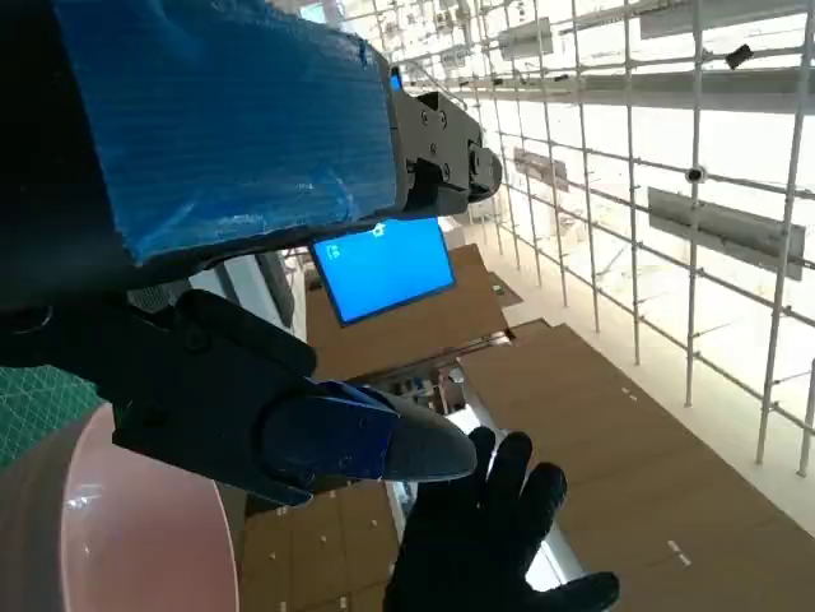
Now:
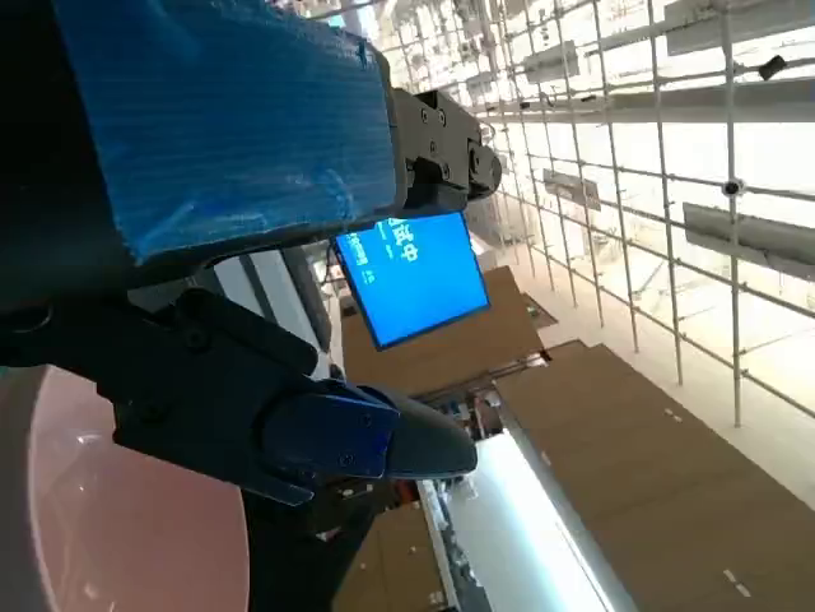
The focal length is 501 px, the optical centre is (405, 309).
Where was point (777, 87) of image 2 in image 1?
[743, 76]
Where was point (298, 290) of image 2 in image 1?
[261, 267]
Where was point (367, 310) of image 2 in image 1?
[331, 286]
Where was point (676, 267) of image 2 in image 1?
[639, 250]
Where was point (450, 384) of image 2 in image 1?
[414, 360]
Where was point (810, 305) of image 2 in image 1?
[761, 291]
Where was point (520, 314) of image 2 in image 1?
[486, 292]
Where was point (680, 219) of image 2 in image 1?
[644, 204]
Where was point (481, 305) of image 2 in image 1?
[447, 283]
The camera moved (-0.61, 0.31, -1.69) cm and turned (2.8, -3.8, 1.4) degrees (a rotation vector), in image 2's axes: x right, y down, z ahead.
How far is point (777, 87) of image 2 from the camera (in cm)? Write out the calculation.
In image 1: (743, 76)
Lens distortion: small
With the camera's turn undone = (743, 76) rotated by (-2.8, 3.8, -1.4) degrees = (780, 86)
Shift in x = 780 - 777 = 3 px, too small to triangulate
Depth ≈ 262.3 cm
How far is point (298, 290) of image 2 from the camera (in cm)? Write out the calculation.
In image 1: (261, 267)
Lens distortion: small
With the camera's turn undone = (261, 267) rotated by (-2.8, 3.8, -1.4) degrees = (296, 295)
Shift in y = 295 - 290 = 5 px, too small to triangulate
Depth ≈ 124.1 cm
